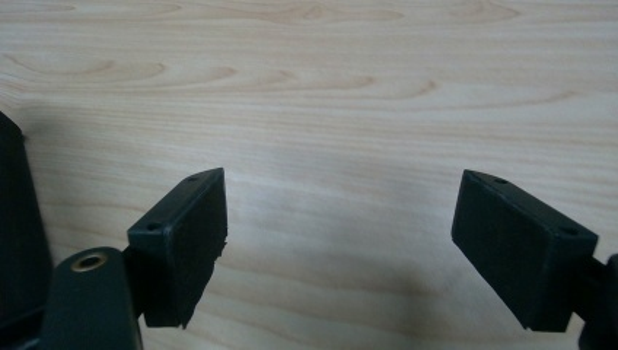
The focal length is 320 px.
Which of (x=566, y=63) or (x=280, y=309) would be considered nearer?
(x=280, y=309)

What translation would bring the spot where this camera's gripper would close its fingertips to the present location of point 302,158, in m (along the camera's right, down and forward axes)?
(-0.012, -0.015, 0.046)

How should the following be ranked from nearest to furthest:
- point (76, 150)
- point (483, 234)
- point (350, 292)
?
point (483, 234) < point (350, 292) < point (76, 150)

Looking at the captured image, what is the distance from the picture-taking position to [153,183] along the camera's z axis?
0.163m

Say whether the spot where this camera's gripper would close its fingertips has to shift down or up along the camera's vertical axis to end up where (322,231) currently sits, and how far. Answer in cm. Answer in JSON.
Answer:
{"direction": "down", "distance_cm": 1.8}

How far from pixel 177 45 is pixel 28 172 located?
0.117 meters

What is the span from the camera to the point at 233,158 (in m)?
0.163

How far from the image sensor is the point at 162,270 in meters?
0.069

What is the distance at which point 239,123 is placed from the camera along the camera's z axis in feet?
0.573

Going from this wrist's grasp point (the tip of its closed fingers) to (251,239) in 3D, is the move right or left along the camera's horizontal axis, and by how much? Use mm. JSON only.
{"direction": "left", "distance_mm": 34}

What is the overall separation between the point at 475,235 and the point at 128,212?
0.152m

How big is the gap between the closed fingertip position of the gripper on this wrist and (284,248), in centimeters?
4.0

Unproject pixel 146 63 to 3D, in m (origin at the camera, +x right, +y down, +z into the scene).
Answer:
(-0.108, -0.074, 0.211)

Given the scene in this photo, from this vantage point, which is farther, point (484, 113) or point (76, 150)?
point (76, 150)

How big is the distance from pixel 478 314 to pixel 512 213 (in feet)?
0.199

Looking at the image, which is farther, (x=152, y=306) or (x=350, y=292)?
(x=350, y=292)

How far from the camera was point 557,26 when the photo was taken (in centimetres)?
17.8

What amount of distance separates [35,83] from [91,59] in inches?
1.56

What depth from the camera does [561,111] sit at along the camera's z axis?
0.152m

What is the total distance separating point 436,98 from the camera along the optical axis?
165 millimetres

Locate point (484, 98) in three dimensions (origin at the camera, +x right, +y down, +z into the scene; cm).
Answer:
(9.0, -3.9, 16.1)

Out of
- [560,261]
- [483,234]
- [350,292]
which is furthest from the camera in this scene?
[350,292]

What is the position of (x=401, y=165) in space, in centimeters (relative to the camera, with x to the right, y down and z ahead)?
(4.4, -0.4, 14.9)

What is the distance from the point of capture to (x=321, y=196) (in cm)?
14.7

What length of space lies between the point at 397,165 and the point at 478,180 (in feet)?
0.204

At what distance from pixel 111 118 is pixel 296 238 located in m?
0.139

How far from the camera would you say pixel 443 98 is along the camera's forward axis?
16.5cm
